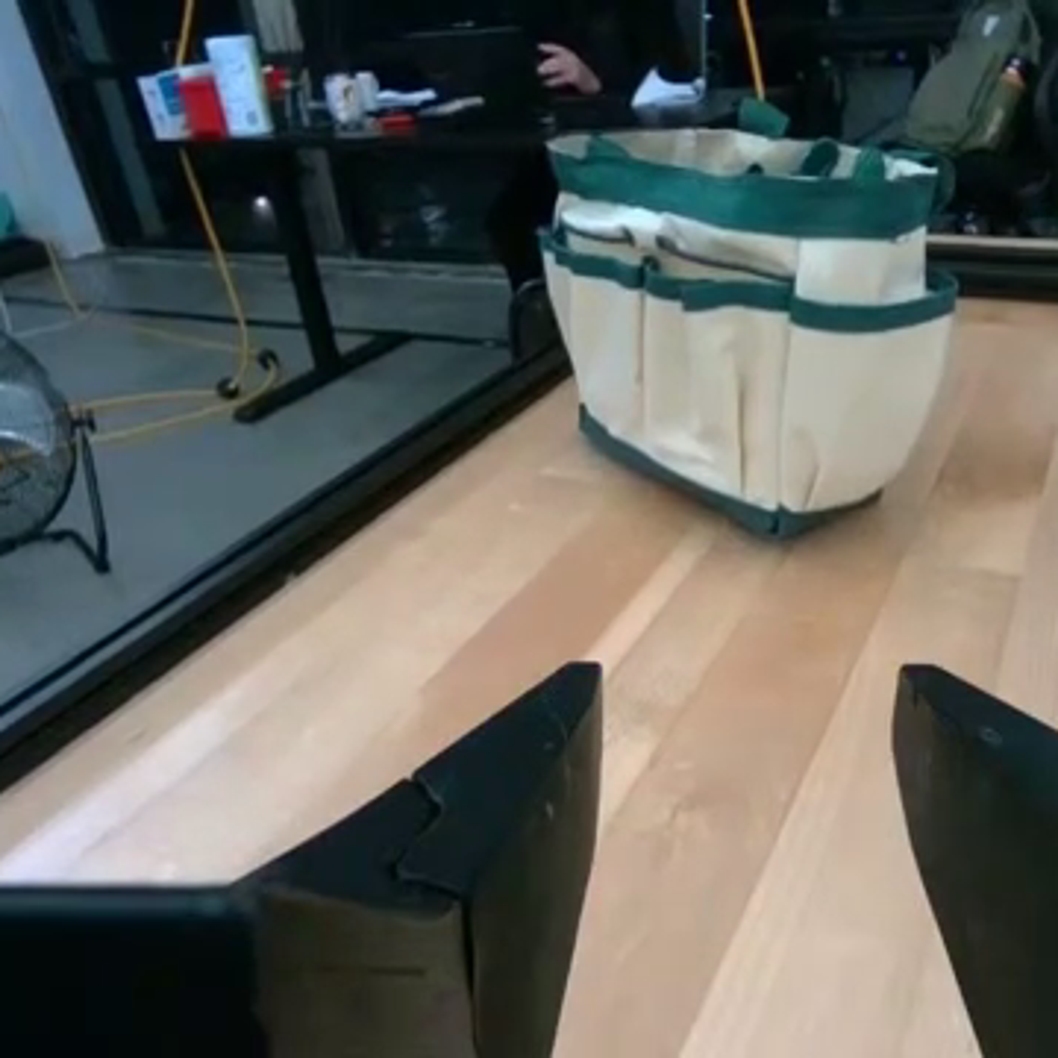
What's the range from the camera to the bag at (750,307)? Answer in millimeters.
353 millimeters
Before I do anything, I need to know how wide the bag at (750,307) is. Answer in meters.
0.169 meters
